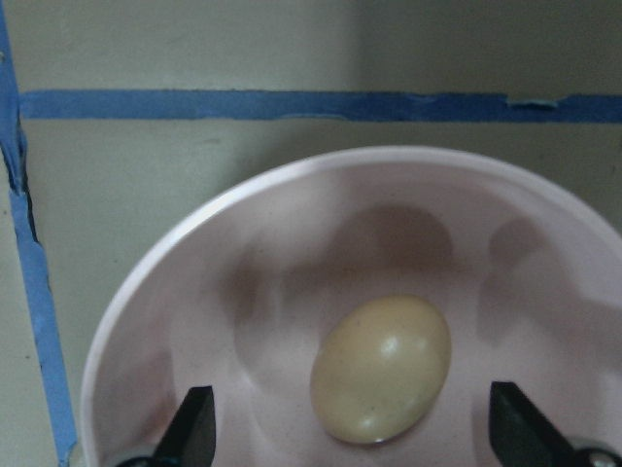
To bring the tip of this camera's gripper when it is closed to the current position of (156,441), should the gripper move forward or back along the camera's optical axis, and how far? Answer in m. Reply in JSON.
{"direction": "back", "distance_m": 0.020}

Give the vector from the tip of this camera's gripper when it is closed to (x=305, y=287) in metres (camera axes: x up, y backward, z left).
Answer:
(0.038, -0.010, 0.015)

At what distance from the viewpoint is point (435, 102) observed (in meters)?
0.16

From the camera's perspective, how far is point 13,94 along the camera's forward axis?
5.94 inches

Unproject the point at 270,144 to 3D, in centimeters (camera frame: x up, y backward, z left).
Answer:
(3.1, -15.9, 1.6)

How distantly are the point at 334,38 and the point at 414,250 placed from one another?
7.9cm

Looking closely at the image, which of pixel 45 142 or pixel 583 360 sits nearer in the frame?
pixel 583 360

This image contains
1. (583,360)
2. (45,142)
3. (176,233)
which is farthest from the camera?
(45,142)

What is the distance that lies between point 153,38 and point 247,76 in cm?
3.3

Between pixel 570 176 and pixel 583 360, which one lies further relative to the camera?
pixel 570 176

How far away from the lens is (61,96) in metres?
0.15

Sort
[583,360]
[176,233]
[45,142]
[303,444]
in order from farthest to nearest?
1. [303,444]
2. [45,142]
3. [583,360]
4. [176,233]

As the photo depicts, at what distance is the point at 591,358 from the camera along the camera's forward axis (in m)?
0.13

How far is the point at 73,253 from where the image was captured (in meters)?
0.17

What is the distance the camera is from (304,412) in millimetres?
182

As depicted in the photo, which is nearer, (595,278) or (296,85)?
(595,278)

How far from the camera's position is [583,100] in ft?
0.52

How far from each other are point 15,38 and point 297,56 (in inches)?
3.63

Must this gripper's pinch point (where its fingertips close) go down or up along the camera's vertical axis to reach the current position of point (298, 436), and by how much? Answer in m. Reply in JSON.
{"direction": "down", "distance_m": 0.023}

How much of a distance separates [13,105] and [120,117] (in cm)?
3.6

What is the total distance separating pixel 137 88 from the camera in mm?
152

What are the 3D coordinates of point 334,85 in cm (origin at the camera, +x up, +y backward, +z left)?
(5.1, -15.4, -0.7)

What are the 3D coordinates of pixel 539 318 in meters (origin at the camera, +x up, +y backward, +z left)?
(-0.028, -0.147, -0.074)

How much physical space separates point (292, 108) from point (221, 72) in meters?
0.03

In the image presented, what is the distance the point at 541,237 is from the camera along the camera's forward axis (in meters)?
0.12

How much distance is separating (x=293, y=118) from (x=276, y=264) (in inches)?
2.05

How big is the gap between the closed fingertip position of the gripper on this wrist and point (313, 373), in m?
0.01
